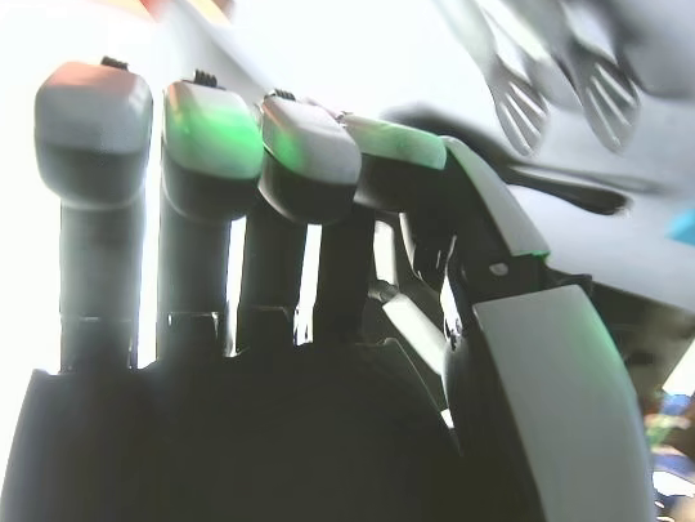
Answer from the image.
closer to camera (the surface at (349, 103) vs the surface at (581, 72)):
the surface at (581, 72)
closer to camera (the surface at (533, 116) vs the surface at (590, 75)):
the surface at (590, 75)
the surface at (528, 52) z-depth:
26.5cm
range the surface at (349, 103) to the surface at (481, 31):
20.8cm
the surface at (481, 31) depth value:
26.5cm
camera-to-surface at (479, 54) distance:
28.6cm
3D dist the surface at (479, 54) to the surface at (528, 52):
3.3cm
